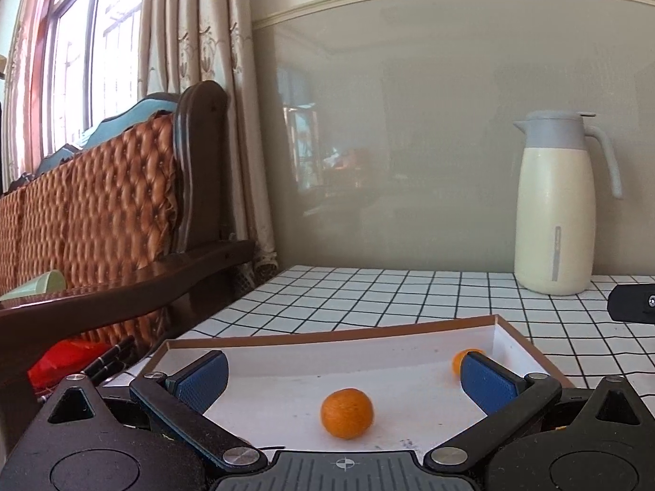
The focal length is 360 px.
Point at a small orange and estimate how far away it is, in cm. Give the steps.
Position in the image: (346, 414)
Edges: (320, 420), (372, 407)
Size in pixels = sqrt((372 - 320)^2 + (420 - 407)^2) = 54 px
Real size: about 3.8 cm
Depth = focal length * real size / size in pixels = 360 * 3.8 / 54 = 25.3 cm
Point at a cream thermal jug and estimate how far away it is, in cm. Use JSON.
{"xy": [555, 239], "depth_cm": 43.7}
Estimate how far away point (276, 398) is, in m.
0.30
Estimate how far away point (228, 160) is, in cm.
68.0
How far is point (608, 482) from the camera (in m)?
0.04
